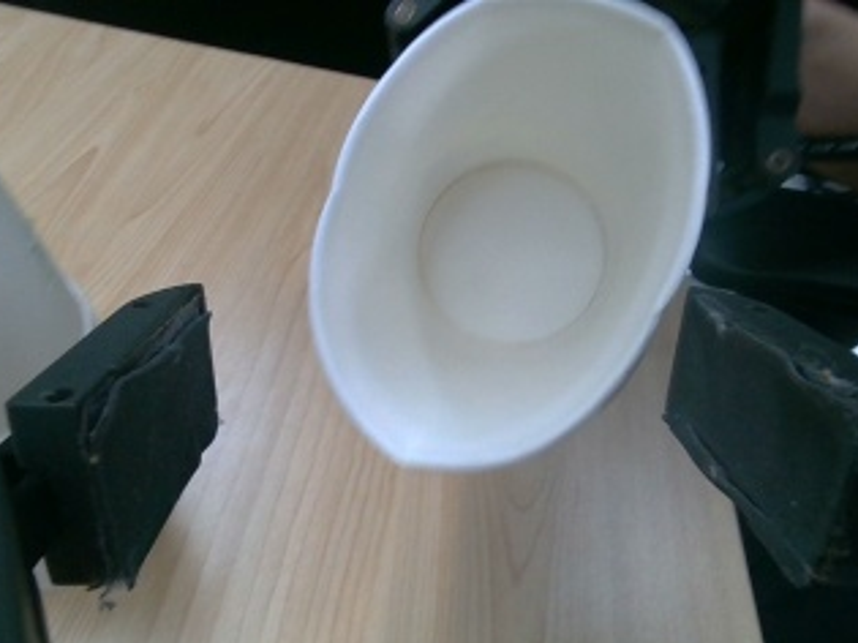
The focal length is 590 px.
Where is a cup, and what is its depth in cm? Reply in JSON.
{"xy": [513, 213], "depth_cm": 15.4}
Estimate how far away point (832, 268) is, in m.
0.348
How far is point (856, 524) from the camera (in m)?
0.070
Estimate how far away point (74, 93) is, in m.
0.409
